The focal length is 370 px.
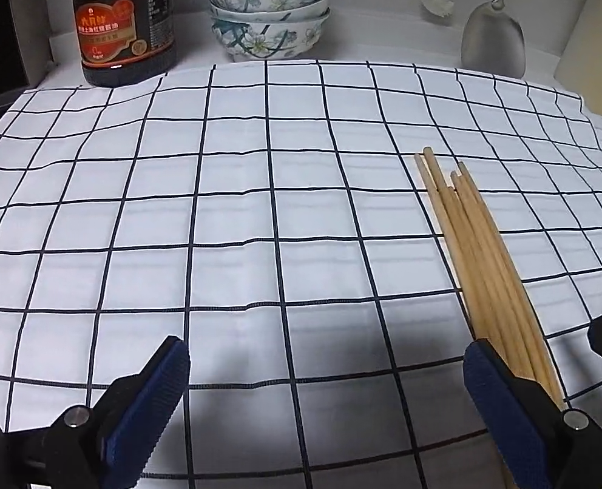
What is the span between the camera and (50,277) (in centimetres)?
16.9

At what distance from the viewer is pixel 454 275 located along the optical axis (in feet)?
0.635

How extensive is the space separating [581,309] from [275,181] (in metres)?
0.211

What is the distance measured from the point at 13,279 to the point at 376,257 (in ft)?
0.682

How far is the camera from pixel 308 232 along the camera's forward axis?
0.666 feet

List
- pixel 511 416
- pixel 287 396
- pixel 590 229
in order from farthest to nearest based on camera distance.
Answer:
pixel 590 229 → pixel 287 396 → pixel 511 416

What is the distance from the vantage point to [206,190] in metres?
0.218

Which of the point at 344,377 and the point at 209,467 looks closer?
the point at 209,467

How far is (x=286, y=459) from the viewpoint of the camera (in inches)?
5.04

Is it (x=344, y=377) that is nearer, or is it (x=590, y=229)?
(x=344, y=377)

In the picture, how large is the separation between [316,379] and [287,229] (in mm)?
85

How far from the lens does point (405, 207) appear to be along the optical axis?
0.731ft

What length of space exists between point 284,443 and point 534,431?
9.8 centimetres

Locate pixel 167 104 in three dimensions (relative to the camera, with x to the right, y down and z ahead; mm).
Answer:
(-105, -108, 261)

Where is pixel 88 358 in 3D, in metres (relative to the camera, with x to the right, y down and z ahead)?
(-0.098, 0.052, 0.146)

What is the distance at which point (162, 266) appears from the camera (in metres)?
0.182

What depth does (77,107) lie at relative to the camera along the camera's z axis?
26.6 centimetres

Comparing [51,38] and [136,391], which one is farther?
[51,38]

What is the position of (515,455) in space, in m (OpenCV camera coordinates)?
(0.050, 0.051, 0.067)

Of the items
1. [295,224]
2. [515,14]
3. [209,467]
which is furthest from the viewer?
[515,14]

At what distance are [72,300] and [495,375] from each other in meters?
0.186

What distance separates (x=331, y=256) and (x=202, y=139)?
0.127m

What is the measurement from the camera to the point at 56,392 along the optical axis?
0.435 feet
